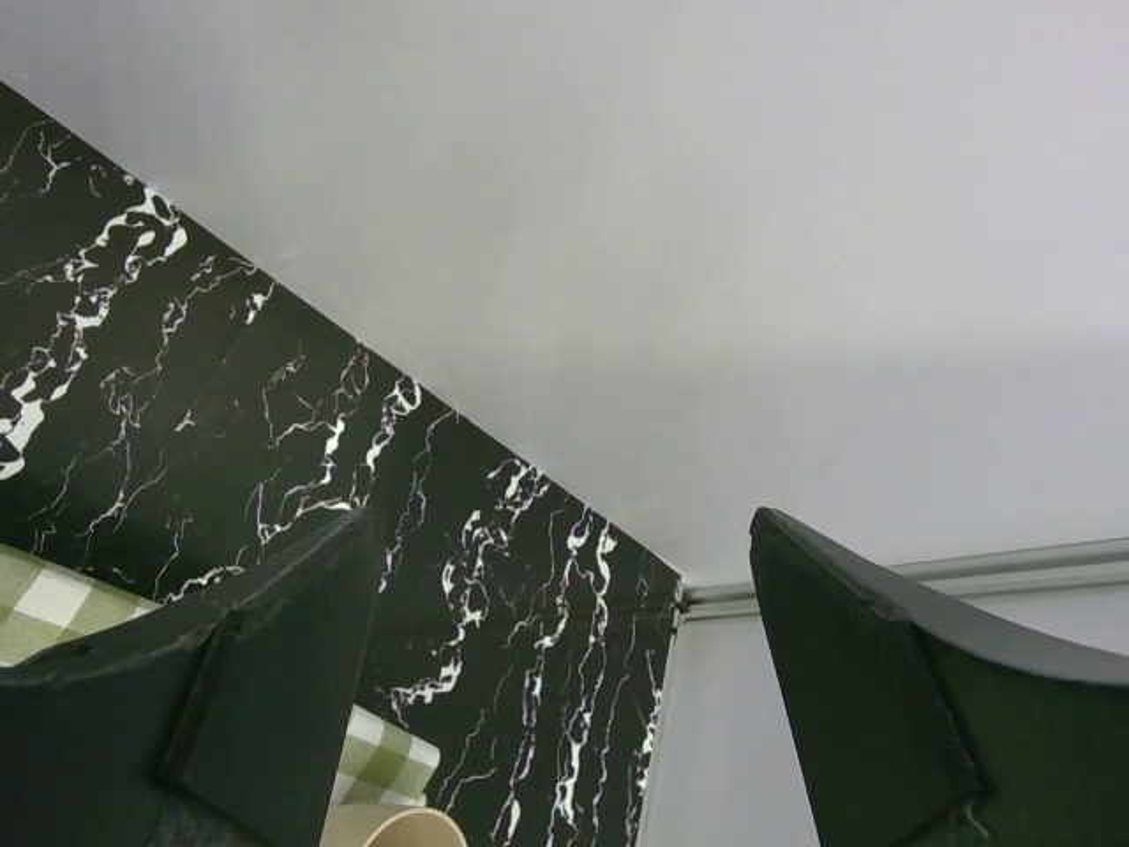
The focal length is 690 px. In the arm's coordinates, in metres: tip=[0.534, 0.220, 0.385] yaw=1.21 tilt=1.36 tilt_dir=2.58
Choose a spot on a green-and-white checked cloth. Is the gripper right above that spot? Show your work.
Green-and-white checked cloth: at (53, 604)
Where the gripper would land: (130, 651)
Error right in the image ≈ -0.045 m
Error up in the image ≈ 0.019 m
Image right, in the arm's axes = (cos(yaw), sin(yaw)) = (cos(1.21), sin(1.21)) = (0.353, 0.936)
Image up, in the arm's axes = (-sin(yaw), cos(yaw)) = (-0.936, 0.353)
Move = error right × image right + error up × image up = -0.045 × (0.353, 0.936) + 0.019 × (-0.936, 0.353) = (-0.034, -0.035) m
Target = tip + move = (0.534, 0.220) + (-0.034, -0.035) = (0.500, 0.185) m
Distance to move = √((-0.034)² + (-0.035)²) = 0.049 m
Lined up (within 0.02 m)? 0.049 ≥ 0.02, so no
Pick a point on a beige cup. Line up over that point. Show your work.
Beige cup: at (378, 819)
Where the gripper would land: (130, 651)
Error right in the image ≈ 0.122 m
Error up in the image ≈ -0.088 m
Image right, in the arm's axes = (cos(yaw), sin(yaw)) = (cos(1.21), sin(1.21)) = (0.353, 0.936)
Image up, in the arm's axes = (-sin(yaw), cos(yaw)) = (-0.936, 0.353)
Move = error right × image right + error up × image up = 0.122 × (0.353, 0.936) + (-0.088) × (-0.936, 0.353) = (0.125, 0.083) m
Target = tip + move = (0.534, 0.220) + (0.125, 0.083) = (0.659, 0.303) m
Distance to move = √(0.125² + 0.083²) = 0.150 m
Lined up already (within 0.02 m)? 0.150 ≥ 0.02, so no
